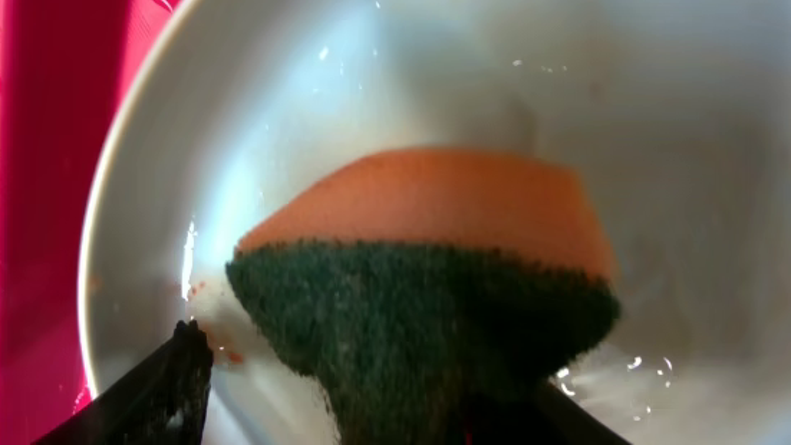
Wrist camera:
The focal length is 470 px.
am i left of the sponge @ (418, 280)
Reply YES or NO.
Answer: YES.
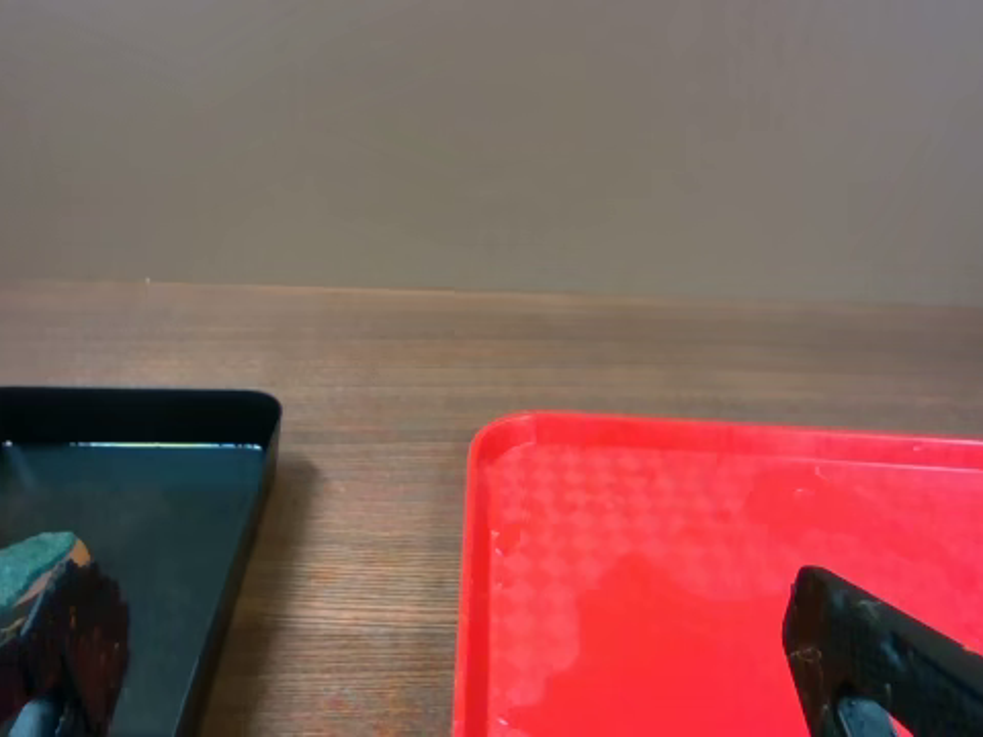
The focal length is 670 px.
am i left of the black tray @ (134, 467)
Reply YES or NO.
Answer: NO.
